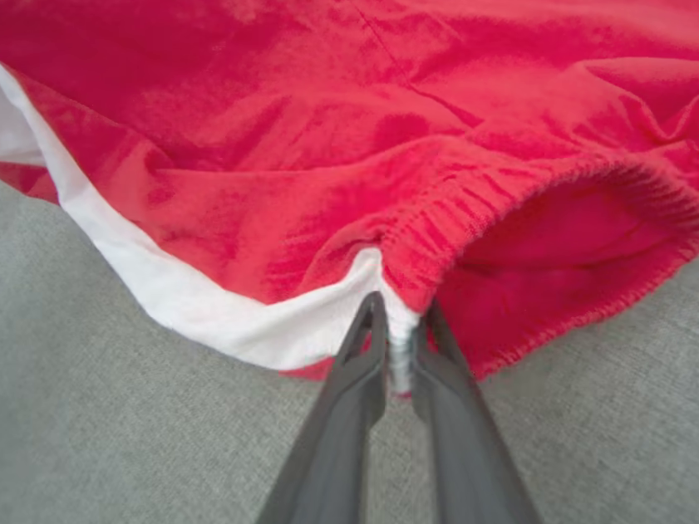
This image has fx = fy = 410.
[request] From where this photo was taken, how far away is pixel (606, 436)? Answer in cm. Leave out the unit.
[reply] 10.0
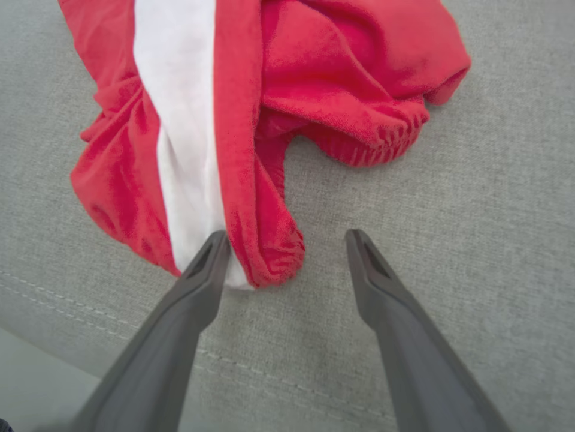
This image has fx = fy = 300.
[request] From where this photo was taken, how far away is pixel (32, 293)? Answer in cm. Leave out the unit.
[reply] 13.9
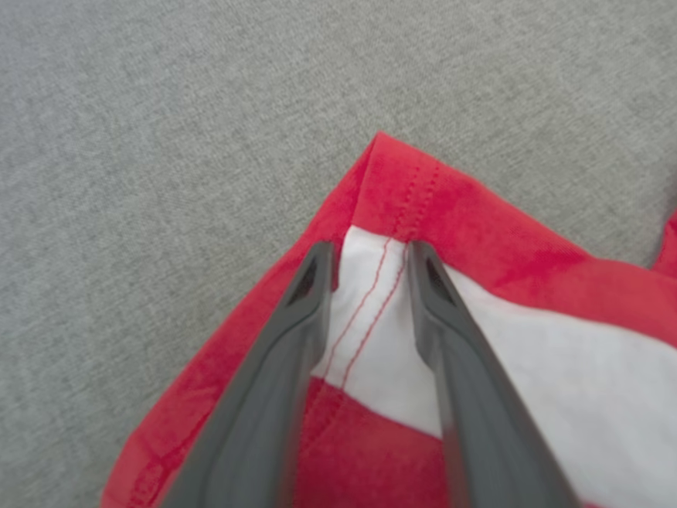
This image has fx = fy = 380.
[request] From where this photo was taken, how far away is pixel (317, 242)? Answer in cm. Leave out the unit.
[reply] 9.9
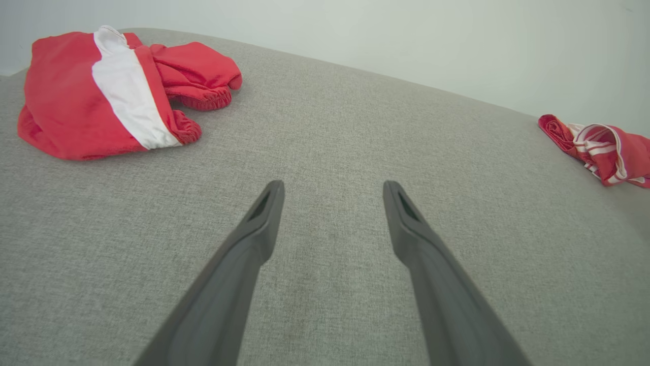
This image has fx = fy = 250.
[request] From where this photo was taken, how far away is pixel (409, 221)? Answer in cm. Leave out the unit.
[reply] 8.0
